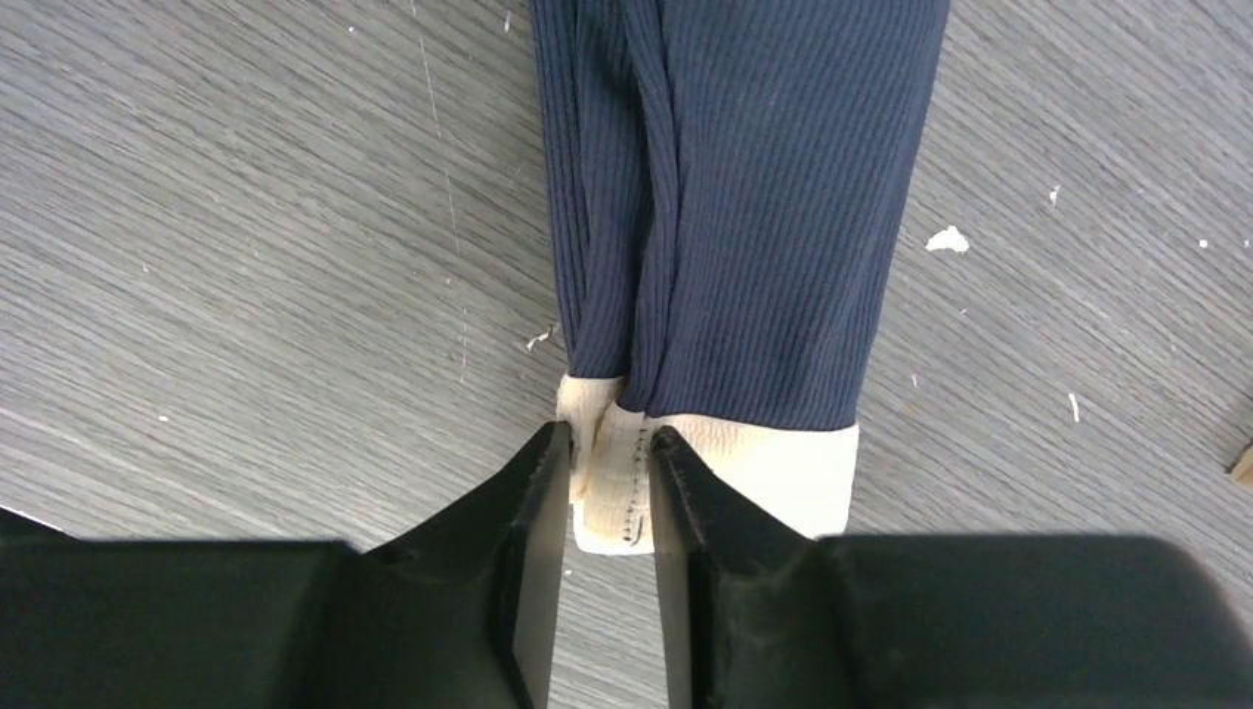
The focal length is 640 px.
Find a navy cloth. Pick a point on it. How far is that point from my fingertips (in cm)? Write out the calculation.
Where the fingertips would meet: at (605, 440), depth ≈ 14.9 cm
Navy cloth: at (733, 110), depth ≈ 12.7 cm
Ahead = object depth − fingertip depth = 12.7 − 14.9 = -2.2 cm
Right of the fingertips ≈ 2.6 cm
Down from the fingertips ≈ -6.8 cm
Straight-line distance = √(ahead² + right² + down²) = √((-2.2)² + 2.6² + (-6.8)²) = 7.6 cm
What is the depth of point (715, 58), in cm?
12.5
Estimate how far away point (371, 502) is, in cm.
17.5
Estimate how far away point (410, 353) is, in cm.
16.1
